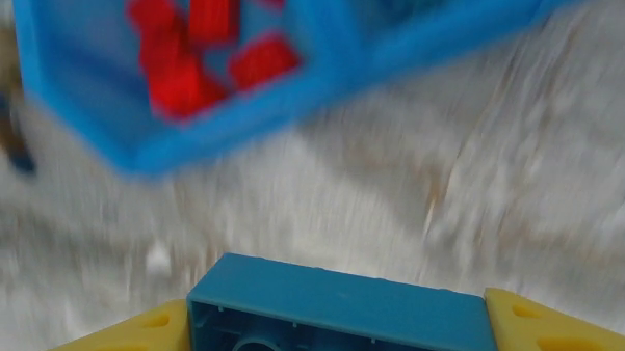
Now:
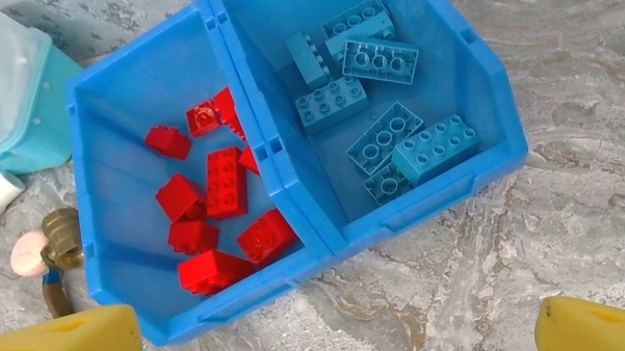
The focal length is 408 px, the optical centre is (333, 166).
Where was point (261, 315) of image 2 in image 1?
[250, 157]
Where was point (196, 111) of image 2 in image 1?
out of view
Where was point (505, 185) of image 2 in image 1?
[569, 23]
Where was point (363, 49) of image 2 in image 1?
out of view
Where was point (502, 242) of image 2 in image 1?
[556, 91]
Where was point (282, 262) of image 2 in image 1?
[284, 80]
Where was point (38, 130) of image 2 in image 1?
out of view
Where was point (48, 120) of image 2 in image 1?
out of view
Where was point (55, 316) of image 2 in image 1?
out of view
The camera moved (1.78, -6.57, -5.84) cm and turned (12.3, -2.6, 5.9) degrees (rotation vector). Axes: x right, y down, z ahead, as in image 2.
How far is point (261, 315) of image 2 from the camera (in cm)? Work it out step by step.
In image 1: (250, 157)
Lens distortion: small
Without the rotation = (250, 157) rotated by (-12.3, 2.6, -5.9) degrees = (272, 253)
Disparity in y = 253 - 315 = -62 px
Pixels from centre = 253 - 166 = 87 px
Depth = (focal length * move down - pixels from centre * move ahead) / disparity = (408 * (-6.57) - 87 * (-5.84)) / (-62) = (-2680.56 - (-508.08)) / (-62) = -2172.48 / (-62) = 35.0 cm
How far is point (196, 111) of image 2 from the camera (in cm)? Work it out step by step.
In image 1: out of view, so can't triangulate
Depth ≈ 42.7 cm
